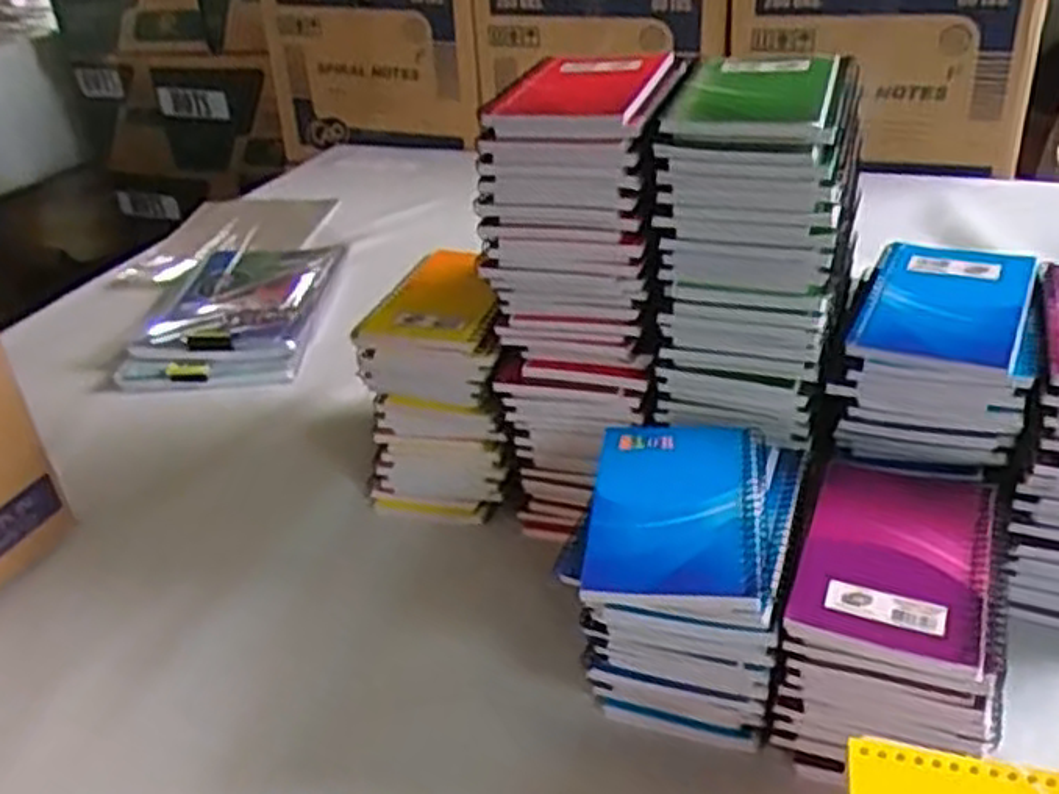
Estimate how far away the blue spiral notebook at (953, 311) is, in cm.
54.0
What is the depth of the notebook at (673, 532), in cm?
48.6
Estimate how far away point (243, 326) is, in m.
0.926
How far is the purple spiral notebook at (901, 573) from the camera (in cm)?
46.3
